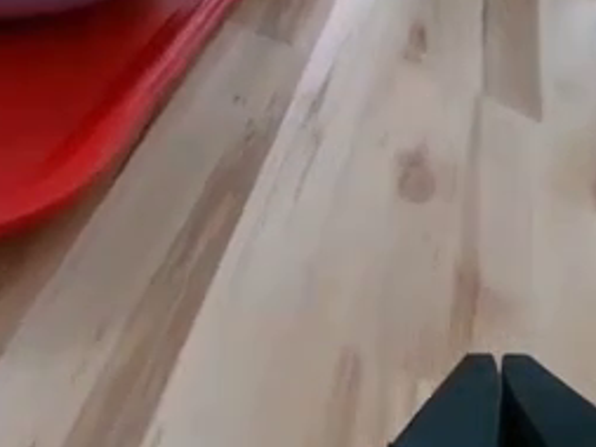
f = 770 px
Query: How far apart are the spot at [10, 92] and the spot at [276, 196] in real space, point to point (inches)? Format: JSON
Result: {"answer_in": 3.9}
Query: Using depth, how far is the spot at [234, 304] from the spot at [554, 130] (inches)? Format: JSON
Result: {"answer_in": 9.7}
Query: Find the depth of the spot at [126, 205]. Use inches. Format: JSON
Result: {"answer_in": 11.0}
